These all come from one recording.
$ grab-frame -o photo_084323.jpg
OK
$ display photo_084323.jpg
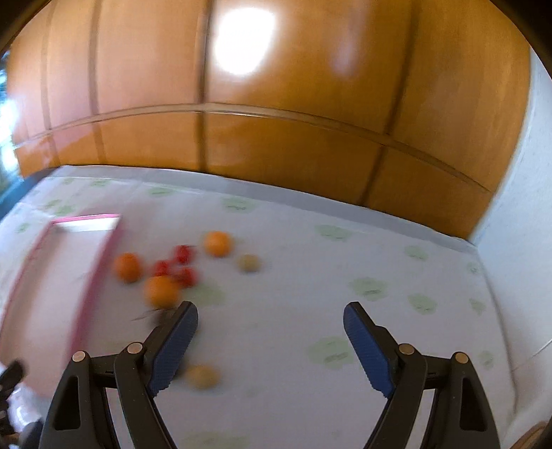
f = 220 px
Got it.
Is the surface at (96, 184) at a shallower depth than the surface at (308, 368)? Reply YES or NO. NO
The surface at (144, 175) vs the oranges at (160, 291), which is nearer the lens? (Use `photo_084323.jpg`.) the oranges at (160, 291)
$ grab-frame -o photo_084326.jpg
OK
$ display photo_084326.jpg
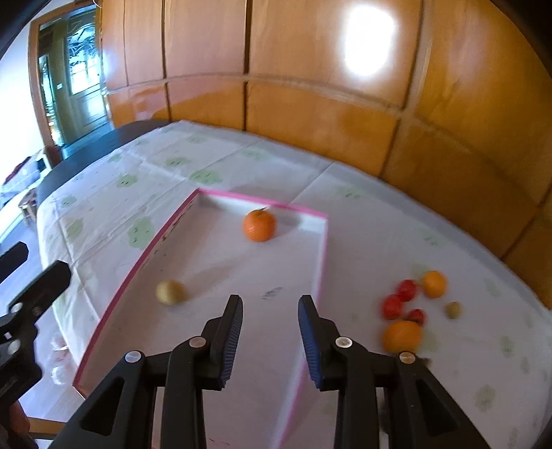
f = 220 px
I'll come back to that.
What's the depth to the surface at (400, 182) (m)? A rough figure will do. 0.41 m
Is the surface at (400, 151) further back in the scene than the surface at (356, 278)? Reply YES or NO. YES
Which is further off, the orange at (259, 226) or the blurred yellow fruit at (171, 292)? the orange
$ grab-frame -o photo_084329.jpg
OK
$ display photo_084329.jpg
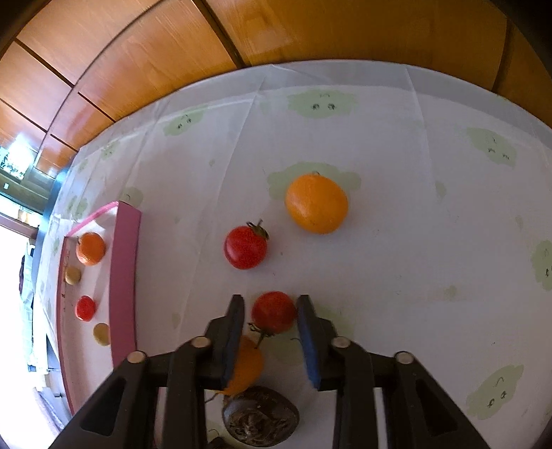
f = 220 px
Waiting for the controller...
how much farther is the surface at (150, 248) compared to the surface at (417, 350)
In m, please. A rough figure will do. 0.08 m
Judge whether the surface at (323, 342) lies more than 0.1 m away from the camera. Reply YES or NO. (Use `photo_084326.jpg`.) NO
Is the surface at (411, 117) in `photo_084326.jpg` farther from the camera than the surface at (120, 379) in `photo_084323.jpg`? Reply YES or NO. YES
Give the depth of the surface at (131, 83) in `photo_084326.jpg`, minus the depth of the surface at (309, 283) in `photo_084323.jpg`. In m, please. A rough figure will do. 0.40 m
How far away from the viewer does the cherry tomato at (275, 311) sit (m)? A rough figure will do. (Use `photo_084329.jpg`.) 0.11 m
